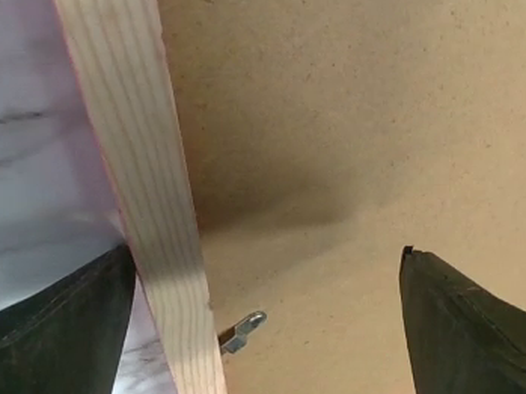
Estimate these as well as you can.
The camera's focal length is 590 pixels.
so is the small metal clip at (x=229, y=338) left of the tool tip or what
Yes
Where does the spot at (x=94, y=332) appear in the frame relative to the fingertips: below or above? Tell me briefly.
The spot at (x=94, y=332) appears below the fingertips in the frame.
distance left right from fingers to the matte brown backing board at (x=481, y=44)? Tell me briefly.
Something like 5.2 cm right.
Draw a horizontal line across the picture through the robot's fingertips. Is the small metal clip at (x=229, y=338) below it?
Yes.
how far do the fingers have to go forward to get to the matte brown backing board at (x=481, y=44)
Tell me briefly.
Approx. 4.0 cm.
